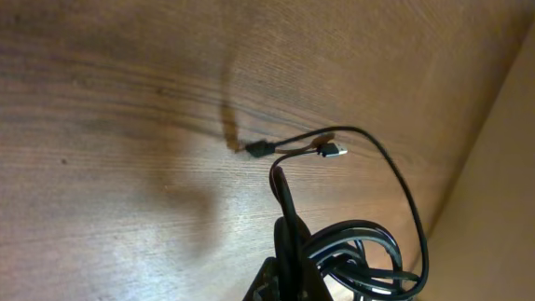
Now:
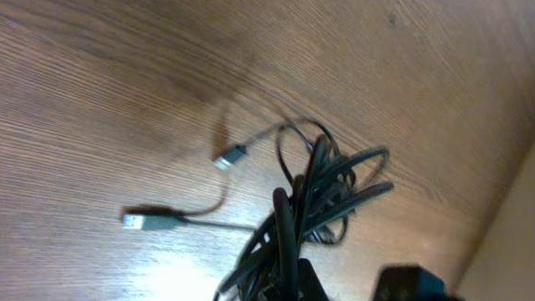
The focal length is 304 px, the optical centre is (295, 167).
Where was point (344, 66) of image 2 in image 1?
[313, 49]
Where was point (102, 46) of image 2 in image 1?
out of view
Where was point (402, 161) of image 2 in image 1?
[382, 135]
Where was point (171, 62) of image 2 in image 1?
[76, 100]
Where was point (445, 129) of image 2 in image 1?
[423, 92]
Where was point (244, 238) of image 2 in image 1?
[221, 264]
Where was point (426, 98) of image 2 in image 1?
[405, 63]
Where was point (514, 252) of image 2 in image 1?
[484, 191]
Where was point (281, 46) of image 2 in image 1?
[230, 41]
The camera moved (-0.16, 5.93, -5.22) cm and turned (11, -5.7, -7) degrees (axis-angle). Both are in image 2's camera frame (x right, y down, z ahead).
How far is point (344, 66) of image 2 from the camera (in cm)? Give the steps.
Same point in image 1: (313, 49)
Lens distortion: small
Without the rotation = (313, 49) rotated by (-11, 5.7, 7) degrees = (352, 116)
Disparity in y = 116 − 66 = 50 px
Pixels from centre = 116 − 167 = -51 px
Depth = (focal length × move down − pixels from centre × move ahead) / disparity = (304 × 5.93 − (-51) × (-5.22)) / 50 = (1802.72 − 266.22) / 50 = 1536.5 / 50 = 30.7 cm
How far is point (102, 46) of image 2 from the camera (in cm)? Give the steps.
Same point in image 1: out of view, so can't triangulate
Estimated depth ≈ 18.8 cm
